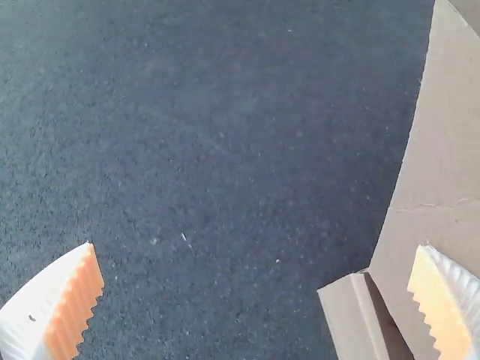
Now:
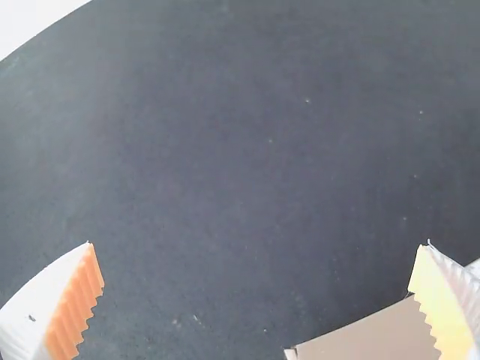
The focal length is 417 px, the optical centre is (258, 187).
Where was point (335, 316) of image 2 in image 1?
[367, 248]
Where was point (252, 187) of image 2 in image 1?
[267, 80]
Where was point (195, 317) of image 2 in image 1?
[183, 235]
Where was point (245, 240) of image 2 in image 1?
[256, 140]
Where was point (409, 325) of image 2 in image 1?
out of view
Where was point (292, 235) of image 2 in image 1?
[315, 142]
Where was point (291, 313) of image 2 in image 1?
[313, 239]
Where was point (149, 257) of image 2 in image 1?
[124, 151]
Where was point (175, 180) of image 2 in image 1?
[168, 60]
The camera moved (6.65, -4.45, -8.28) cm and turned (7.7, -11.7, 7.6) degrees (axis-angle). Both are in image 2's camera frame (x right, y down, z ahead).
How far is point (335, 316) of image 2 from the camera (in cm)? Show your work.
Match in image 1: (367, 248)
Lens distortion: too large to triangulate
Estimated depth: about 31.8 cm
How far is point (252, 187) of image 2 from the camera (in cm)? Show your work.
Match in image 1: (267, 80)
Lens distortion: small
Corrected for the turn = (267, 80) rotated by (-7.7, 11.7, -7.6) degrees = (342, 131)
Disparity in x = 342 - 252 = 90 px
Pixels from centre = 342 - 258 = 84 px
Depth = (focal length * move right - pixels from centre * move ahead) / disparity = (417 * 6.65 - 84 * (-8.28)) / 90 = (2773.05 - (-695.52)) / 90 = 3468.57 / 90 = 38.5 cm
